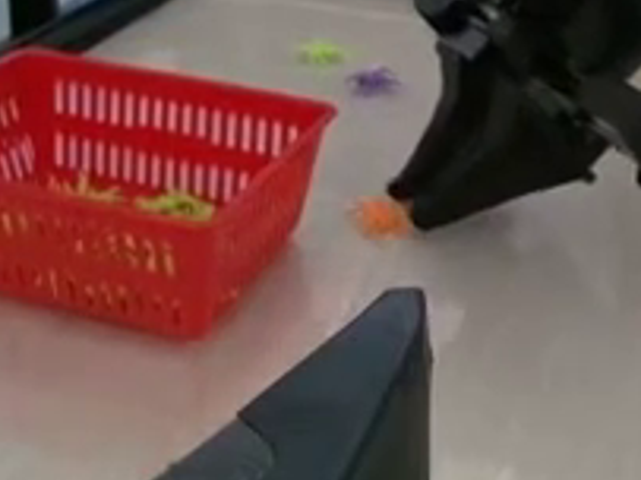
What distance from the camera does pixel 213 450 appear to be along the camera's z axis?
0.074m

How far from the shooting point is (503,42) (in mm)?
410

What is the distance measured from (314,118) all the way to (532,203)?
0.119 m

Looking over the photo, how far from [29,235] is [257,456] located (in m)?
0.310

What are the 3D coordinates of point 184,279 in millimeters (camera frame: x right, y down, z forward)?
(-44, 13, 353)

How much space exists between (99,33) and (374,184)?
0.760 feet

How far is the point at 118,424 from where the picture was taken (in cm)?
33.5

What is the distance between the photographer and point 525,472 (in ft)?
1.042

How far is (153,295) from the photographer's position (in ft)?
1.183

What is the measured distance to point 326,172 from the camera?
484 millimetres

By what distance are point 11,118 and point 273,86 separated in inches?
6.59

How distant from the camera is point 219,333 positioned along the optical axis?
377mm

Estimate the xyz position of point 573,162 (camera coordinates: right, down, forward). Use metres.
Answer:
(0.104, -0.031, 0.407)

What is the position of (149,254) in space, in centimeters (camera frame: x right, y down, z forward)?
(-5.5, 0.4, 35.1)

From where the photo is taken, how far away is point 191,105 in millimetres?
432

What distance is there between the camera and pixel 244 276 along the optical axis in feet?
1.276

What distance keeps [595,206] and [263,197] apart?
0.173m
